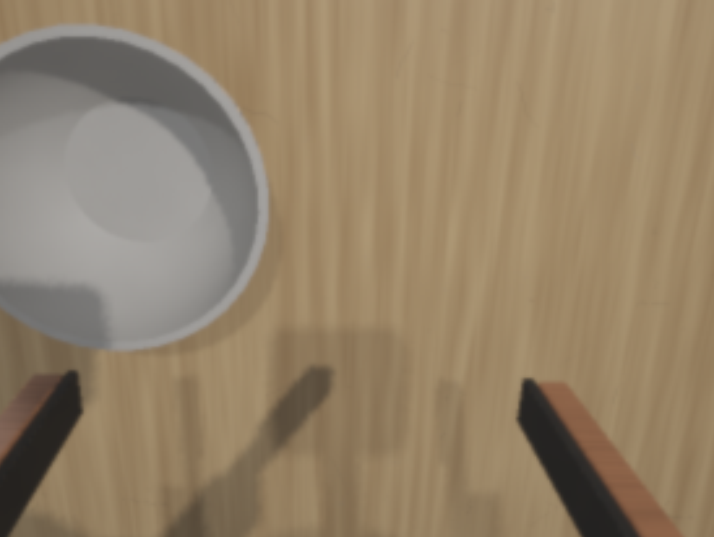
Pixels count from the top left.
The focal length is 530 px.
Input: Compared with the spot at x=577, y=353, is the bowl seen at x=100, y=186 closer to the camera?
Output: yes
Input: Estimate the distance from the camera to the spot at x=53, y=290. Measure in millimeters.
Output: 174
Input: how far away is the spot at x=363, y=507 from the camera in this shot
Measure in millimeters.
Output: 255
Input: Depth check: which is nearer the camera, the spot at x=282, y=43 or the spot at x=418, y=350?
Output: spot at x=282, y=43
